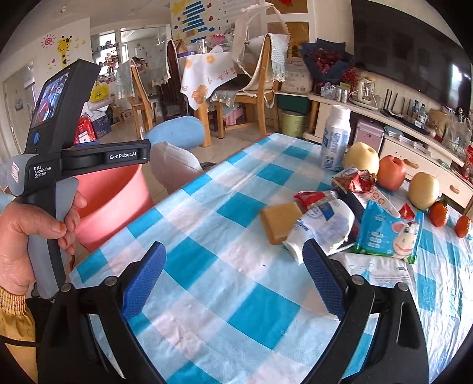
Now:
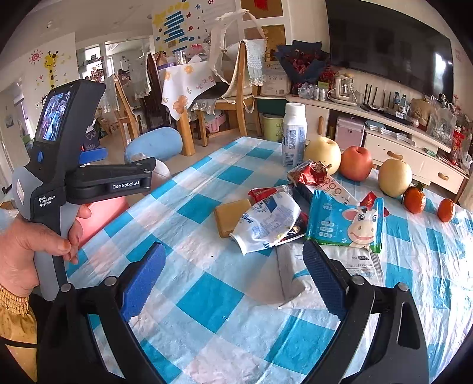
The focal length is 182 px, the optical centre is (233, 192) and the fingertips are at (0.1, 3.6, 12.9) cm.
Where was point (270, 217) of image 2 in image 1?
[326, 226]
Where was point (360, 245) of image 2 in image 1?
[400, 256]
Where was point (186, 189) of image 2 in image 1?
[223, 186]
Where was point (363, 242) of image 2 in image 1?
[404, 253]
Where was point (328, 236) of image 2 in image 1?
[376, 247]
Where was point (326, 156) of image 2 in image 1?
[367, 164]
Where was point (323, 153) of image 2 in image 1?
[364, 160]
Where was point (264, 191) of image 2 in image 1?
[311, 195]
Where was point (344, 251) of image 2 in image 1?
[387, 261]
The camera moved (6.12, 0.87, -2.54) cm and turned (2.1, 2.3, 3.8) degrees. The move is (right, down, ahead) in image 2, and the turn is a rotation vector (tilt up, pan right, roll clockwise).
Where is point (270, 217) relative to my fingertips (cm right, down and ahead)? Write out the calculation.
Same point in image 1: (326, 226)
Lens distortion: too large to triangulate
Estimated depth ~ 22.9 cm
Right of the camera = (x - centre x) * depth / focal length = (270 - 233) * 22.9 / 182 = 4.7 cm
Down from the camera = (y - centre y) * depth / focal length = (217 - 192) * 22.9 / 182 = 3.1 cm
From the fingertips = (right, down, depth) - fingertips = (4.7, 3.1, 22.9) - (0.1, 3.6, 12.9) = (4.6, -0.5, 10.0) cm
Between the fingers? no
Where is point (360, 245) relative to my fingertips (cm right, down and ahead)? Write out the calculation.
Same point in image 1: (400, 256)
Lens distortion: too large to triangulate
Estimated depth ~ 18.3 cm
Right of the camera ~ 16.1 cm
Down from the camera ~ 6.8 cm
From the fingertips = (right, down, depth) - fingertips = (16.1, 6.8, 18.3) - (0.1, 3.6, 12.9) = (16.0, 3.2, 5.4) cm
Between the fingers? no
